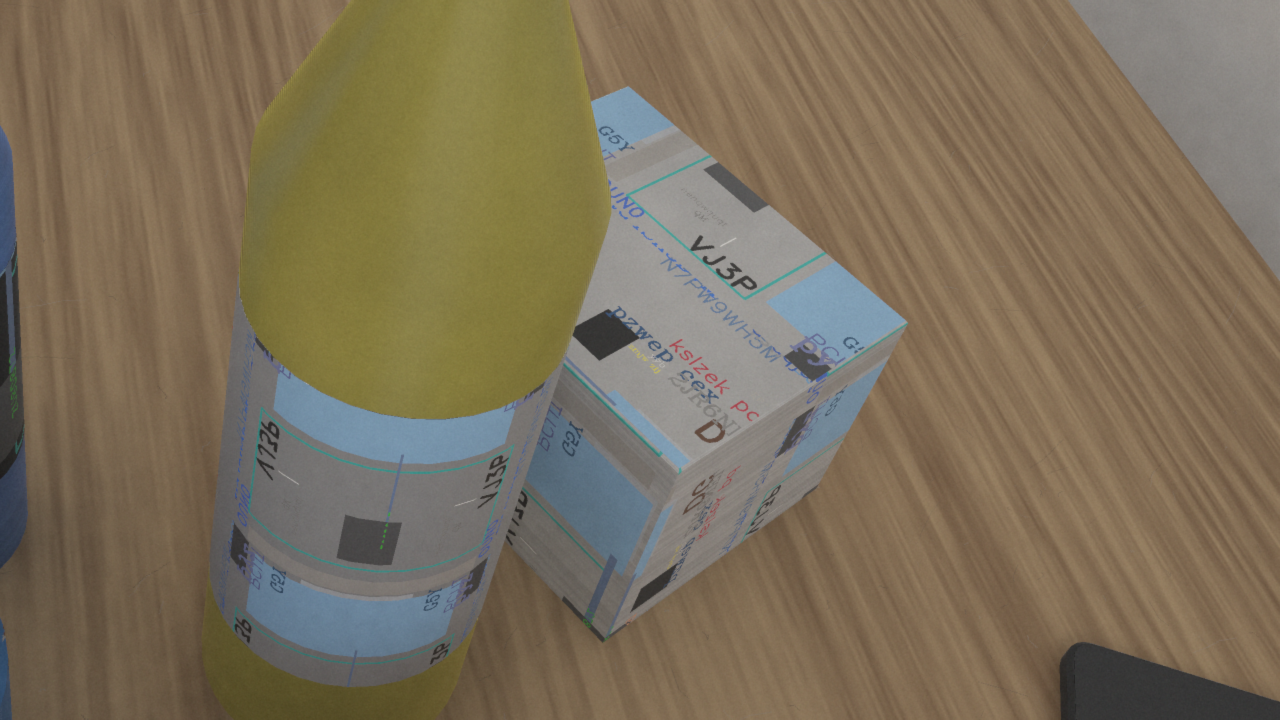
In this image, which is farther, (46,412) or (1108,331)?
(1108,331)

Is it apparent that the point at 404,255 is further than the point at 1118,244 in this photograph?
No

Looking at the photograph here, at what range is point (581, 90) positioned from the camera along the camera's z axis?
0.995ft

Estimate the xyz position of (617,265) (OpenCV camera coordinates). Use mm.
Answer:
(-7, -29, 466)

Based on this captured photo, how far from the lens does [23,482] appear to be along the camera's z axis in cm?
43.7

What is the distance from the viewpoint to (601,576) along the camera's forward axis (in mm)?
463

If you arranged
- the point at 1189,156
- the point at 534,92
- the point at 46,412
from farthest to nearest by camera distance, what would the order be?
the point at 1189,156 → the point at 46,412 → the point at 534,92

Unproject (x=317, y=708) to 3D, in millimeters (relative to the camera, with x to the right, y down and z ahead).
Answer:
(-86, 93, 409)

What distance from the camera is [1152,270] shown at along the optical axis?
27.02 inches

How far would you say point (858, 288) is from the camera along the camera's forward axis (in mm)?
488

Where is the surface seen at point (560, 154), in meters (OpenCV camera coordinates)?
(-0.015, -0.040, 0.299)

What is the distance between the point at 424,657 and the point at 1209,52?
634 millimetres

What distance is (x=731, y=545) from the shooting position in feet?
1.680

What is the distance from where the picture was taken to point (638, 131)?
51.3cm

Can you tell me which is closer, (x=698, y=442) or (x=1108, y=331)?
(x=698, y=442)

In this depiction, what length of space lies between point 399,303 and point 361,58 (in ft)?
0.155

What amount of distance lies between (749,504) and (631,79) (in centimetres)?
25.7

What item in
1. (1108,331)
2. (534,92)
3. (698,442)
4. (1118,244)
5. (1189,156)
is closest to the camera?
(534,92)

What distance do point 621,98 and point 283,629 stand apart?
0.223 m

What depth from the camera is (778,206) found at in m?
0.648

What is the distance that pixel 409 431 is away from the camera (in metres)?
0.327

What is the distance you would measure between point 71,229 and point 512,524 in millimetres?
192

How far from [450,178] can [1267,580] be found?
0.409 metres
